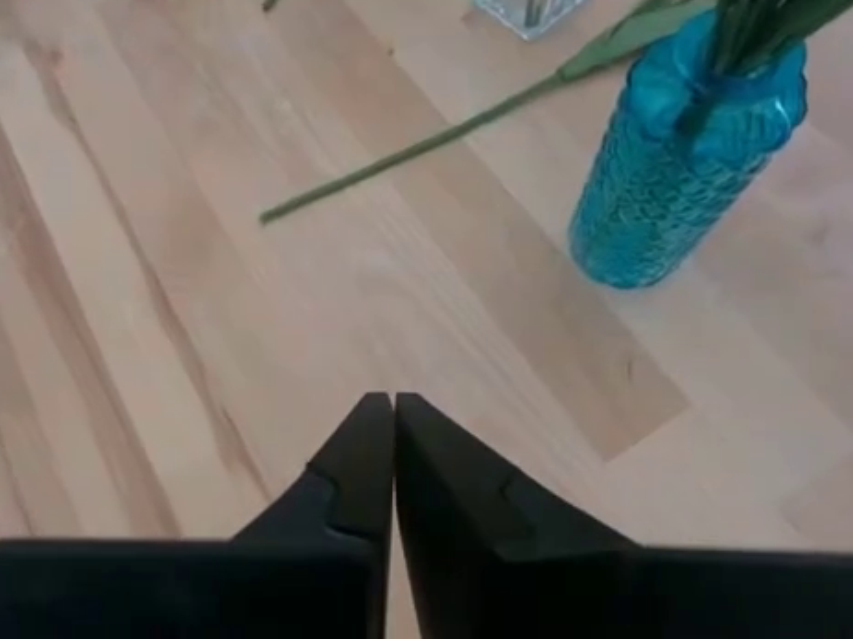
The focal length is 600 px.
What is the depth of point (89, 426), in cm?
32.0
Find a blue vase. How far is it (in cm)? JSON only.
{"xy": [675, 170], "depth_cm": 20.0}
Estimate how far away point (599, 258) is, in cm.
27.8
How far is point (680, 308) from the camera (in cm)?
28.4
